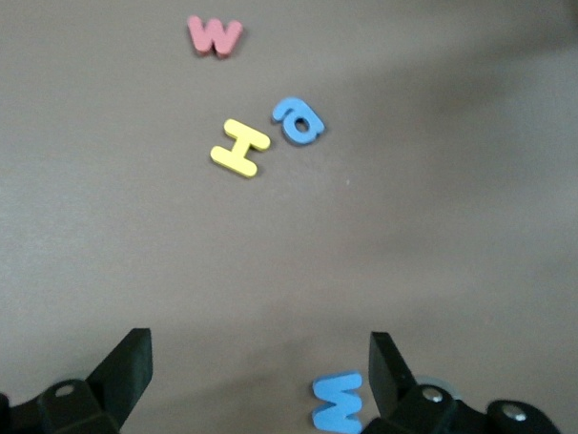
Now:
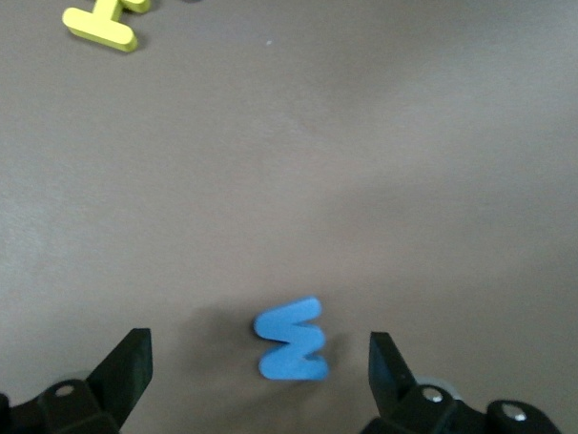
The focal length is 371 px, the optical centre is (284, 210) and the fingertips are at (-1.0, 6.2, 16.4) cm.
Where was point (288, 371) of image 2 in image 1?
[333, 425]
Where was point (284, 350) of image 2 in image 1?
[332, 409]
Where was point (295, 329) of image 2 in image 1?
[341, 395]
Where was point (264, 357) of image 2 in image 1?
[316, 412]
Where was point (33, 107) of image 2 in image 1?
[177, 207]
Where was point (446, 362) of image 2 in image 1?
out of view
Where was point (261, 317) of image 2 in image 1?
[318, 382]
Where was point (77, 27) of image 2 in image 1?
[219, 160]
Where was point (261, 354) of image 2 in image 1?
[314, 409]
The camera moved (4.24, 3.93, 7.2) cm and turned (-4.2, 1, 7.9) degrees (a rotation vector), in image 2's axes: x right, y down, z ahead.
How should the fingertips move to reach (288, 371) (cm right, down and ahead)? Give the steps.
Same point in image 1: (333, 425)
Lens distortion: small
Without the rotation = (333, 425) rotated by (4.2, -1, -7.9) degrees = (351, 382)
Disparity in x = 351 − 288 = 63 px
Pixels from centre = 351 − 284 = 67 px
Depth = (focal length × move right − pixels from centre × move ahead) / disparity = (371 × 4.24 − 67 × 7.2) / 63 = (1573.04 − 482.4) / 63 = 1090.64 / 63 = 17.3 cm
Right of the camera = (x − centre x) × depth / focal length = (288 − 284) × 17.3 / 371 = 0.2 cm
Down from the camera = (y − centre y) × depth / focal length = (371 − 210) × 17.3 / 371 = 7.5 cm
Offset = (right, down, depth) − fingertips = (0.2, 7.5, 17.3) − (-1.0, 6.2, 16.4) = (1.2, 1.3, 0.9) cm
Between the fingers? maybe
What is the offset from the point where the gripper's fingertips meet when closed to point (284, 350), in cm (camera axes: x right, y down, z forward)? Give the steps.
Same point in image 1: (332, 409)
Lens distortion: small
Without the rotation = (332, 409) rotated by (4.2, -1, -7.9) degrees = (348, 367)
Disparity in x = 348 − 284 = 64 px
Pixels from centre = 348 − 284 = 64 px
Depth = (focal length × move right − pixels from centre × move ahead) / disparity = (371 × 4.24 − 64 × 7.2) / 64 = (1573.04 − 460.8) / 64 = 1112.24 / 64 = 17.4 cm
Right of the camera = (x − centre x) × depth / focal length = (284 − 284) × 17.4 / 371 = 0.0 cm
Down from the camera = (y − centre y) × depth / focal length = (350 − 210) × 17.4 / 371 = 6.6 cm
Offset = (right, down, depth) − fingertips = (0.0, 6.6, 17.4) − (-1.0, 6.2, 16.4) = (1.0, 0.4, 1.0) cm
Between the fingers? maybe
